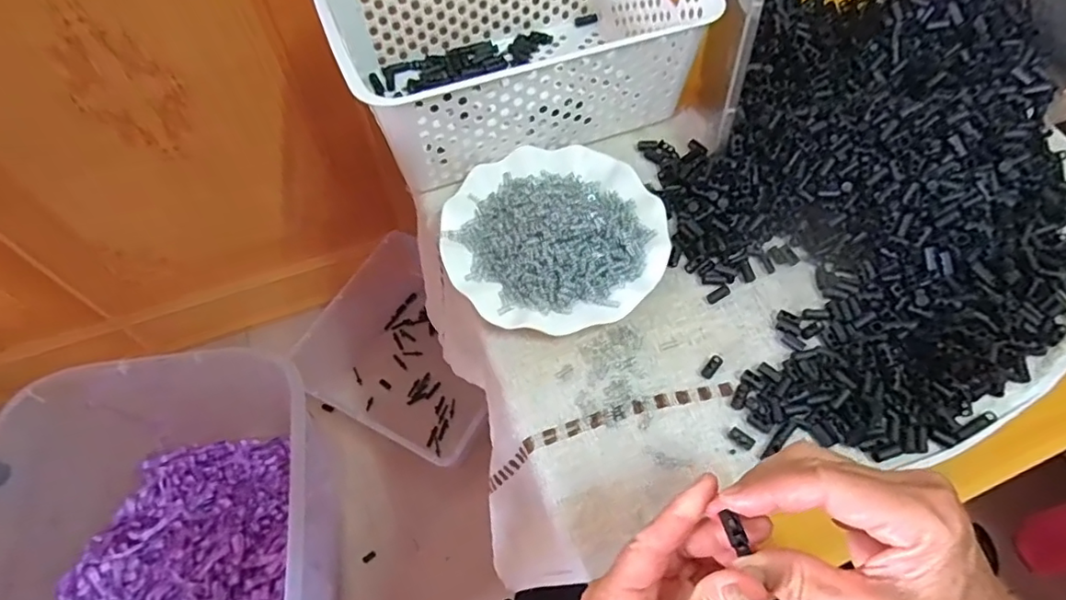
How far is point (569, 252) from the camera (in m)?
0.440
